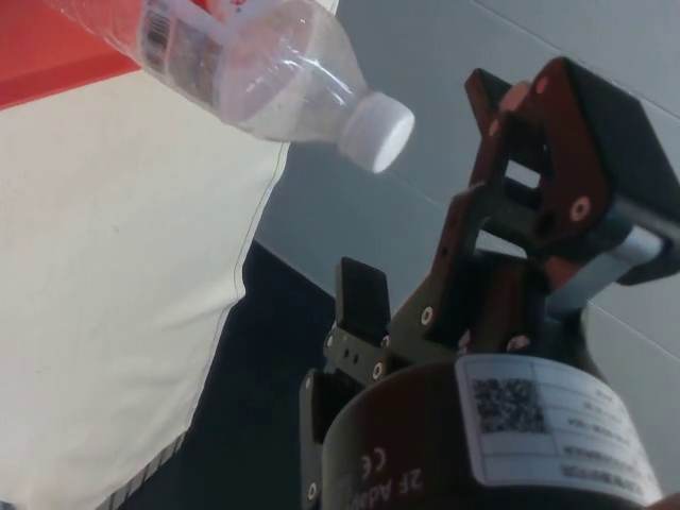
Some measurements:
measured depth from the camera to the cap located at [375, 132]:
27 cm
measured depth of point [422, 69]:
110 cm
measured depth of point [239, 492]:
119 cm
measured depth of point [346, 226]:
134 cm
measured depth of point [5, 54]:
37 cm
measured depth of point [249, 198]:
79 cm
